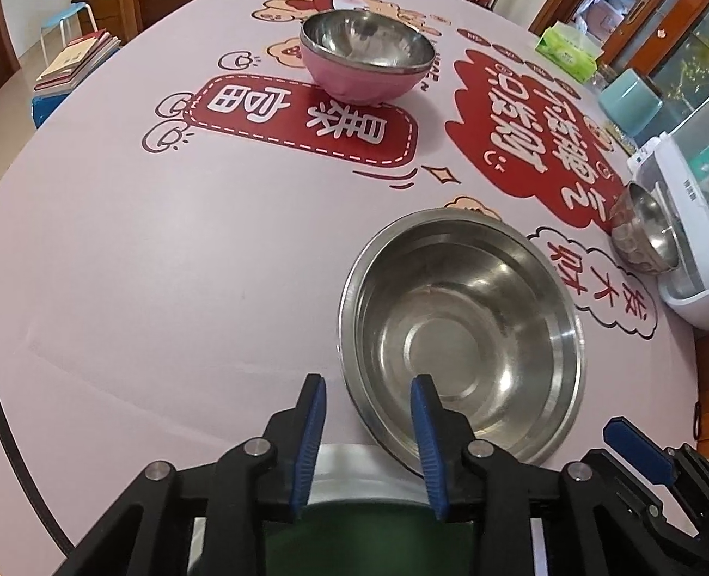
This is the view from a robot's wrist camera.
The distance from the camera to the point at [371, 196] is 243 mm.
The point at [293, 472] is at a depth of 71 mm.
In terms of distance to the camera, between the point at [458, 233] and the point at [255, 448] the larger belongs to the point at [458, 233].
